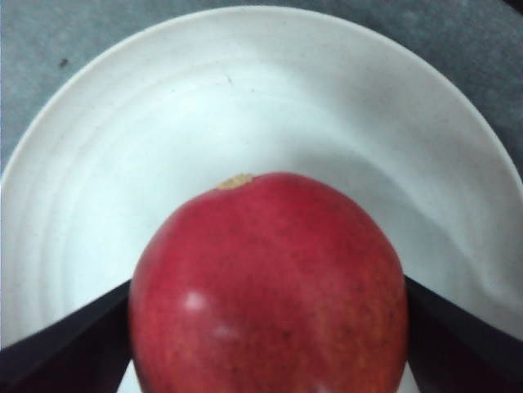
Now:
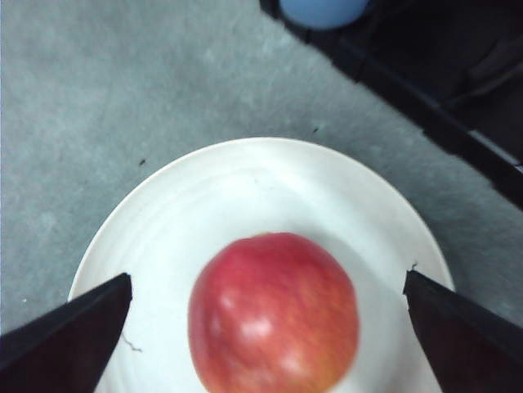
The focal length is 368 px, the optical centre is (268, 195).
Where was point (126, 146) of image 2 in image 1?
[38, 39]
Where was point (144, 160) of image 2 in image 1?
[65, 59]
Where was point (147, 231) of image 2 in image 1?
[79, 167]
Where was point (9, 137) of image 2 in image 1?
out of view
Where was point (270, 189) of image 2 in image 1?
[251, 93]
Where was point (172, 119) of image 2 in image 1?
out of view
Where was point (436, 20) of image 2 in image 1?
out of view
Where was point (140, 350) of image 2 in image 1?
hidden
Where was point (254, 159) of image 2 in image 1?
[222, 46]
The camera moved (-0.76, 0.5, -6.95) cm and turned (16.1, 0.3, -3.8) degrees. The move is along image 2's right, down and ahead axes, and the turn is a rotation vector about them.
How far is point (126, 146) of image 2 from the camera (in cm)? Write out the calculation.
In image 1: (38, 39)
Lens distortion: small
Without the rotation = (38, 39) rotated by (-16.1, -0.3, 3.8) degrees = (60, 137)
Disparity in x = 60 − 126 = -66 px
Pixels from centre = 60 − 268 = -208 px
Depth = (focal length × move right − pixels from centre × move ahead) / disparity = (368 × (-0.76) − (-208) × (-6.95)) / (-66) = (-279.68 − 1445.6) / (-66) = -1725.28 / (-66) = 26.1 cm
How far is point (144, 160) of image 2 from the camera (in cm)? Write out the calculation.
In image 1: (65, 59)
Lens distortion: small
Without the rotation = (65, 59) rotated by (-16.1, -0.3, 3.8) degrees = (81, 156)
Disparity in x = 81 − 144 = -63 px
Pixels from centre = 81 − 268 = -187 px
Depth = (focal length × move right − pixels from centre × move ahead) / disparity = (368 × (-0.76) − (-187) × (-6.95)) / (-63) = (-279.68 − 1299.65) / (-63) = -1579.33 / (-63) = 25.1 cm
